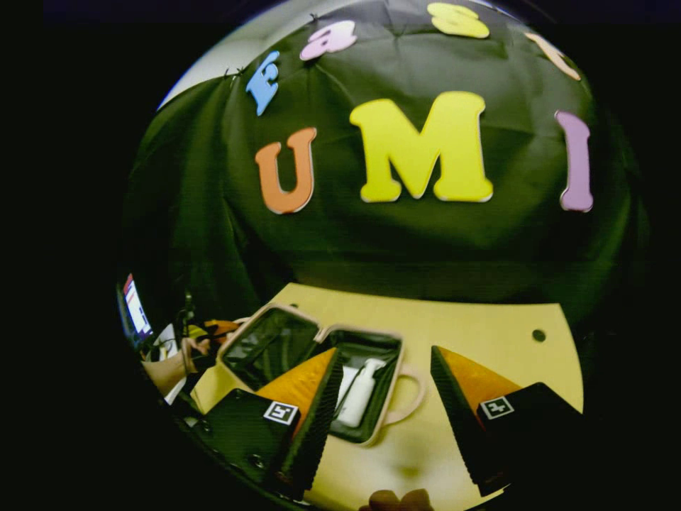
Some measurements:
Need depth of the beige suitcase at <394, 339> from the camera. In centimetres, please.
The estimated depth of the beige suitcase at <394, 339> from the camera is 48.9 cm.
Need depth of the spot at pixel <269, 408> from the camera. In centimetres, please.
The estimated depth of the spot at pixel <269, 408> from the camera is 7.2 cm.
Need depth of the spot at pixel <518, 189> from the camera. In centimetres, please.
The estimated depth of the spot at pixel <518, 189> from the camera is 46.3 cm.
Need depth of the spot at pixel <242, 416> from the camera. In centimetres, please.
The estimated depth of the spot at pixel <242, 416> from the camera is 6.4 cm.
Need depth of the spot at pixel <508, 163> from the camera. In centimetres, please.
The estimated depth of the spot at pixel <508, 163> from the camera is 44.9 cm.
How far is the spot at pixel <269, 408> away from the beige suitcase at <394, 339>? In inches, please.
Between the spot at pixel <269, 408> and the beige suitcase at <394, 339>, the distance is 18.4 in.
